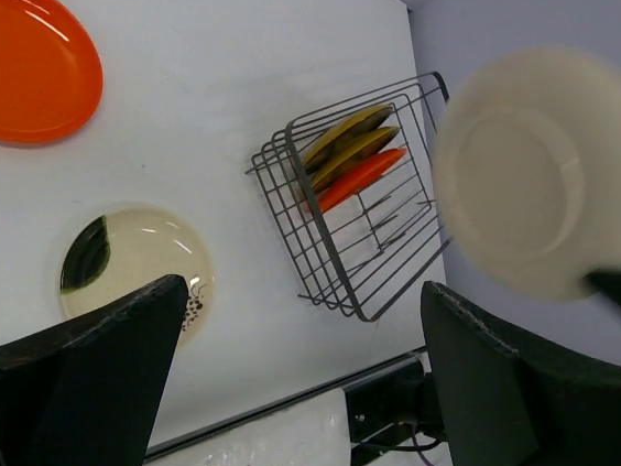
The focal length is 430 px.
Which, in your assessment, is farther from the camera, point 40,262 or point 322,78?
point 322,78

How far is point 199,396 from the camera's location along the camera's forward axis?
45.8 cm

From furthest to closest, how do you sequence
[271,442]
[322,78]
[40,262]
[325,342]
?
[322,78], [325,342], [271,442], [40,262]

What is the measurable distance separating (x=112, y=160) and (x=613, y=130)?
1.353ft

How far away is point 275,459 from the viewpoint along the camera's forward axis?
50.7cm

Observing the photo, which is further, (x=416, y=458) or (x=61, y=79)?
(x=416, y=458)

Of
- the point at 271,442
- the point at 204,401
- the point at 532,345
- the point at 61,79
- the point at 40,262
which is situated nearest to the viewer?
the point at 532,345

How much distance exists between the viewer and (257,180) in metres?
0.56

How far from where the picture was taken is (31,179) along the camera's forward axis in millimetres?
379

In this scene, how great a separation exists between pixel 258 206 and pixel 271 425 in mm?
266

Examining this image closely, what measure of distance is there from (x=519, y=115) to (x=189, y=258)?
1.134 ft

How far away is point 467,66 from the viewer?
34.15 inches

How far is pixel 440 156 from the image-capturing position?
30.7 cm

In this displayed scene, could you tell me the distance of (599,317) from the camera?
2.340 ft

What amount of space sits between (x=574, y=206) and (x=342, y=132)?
324 millimetres

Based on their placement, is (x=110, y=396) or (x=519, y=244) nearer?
(x=110, y=396)

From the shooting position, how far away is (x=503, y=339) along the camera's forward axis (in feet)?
0.29

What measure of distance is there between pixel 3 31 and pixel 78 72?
0.06 meters

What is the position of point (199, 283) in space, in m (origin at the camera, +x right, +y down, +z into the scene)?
(-0.119, 0.055, 0.468)

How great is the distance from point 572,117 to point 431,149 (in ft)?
2.26

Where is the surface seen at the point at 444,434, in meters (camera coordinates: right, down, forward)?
(0.177, 0.266, 0.561)

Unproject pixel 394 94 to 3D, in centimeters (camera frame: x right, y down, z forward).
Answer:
(16.1, -26.4, 82.4)

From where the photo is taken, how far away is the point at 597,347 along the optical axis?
717mm
